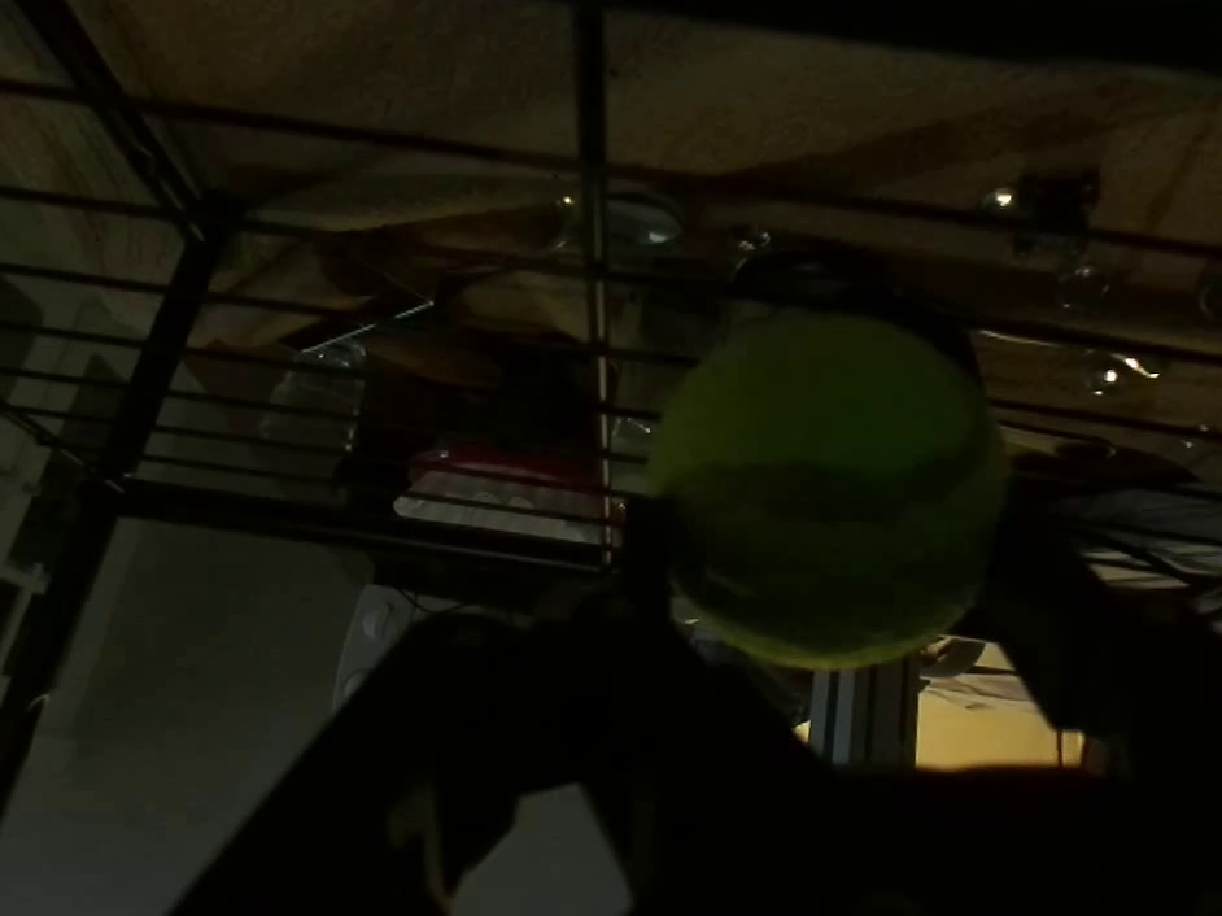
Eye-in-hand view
the green ball real width ... 6 centimetres.
the green ball distance from viewpoint ... 15 centimetres.
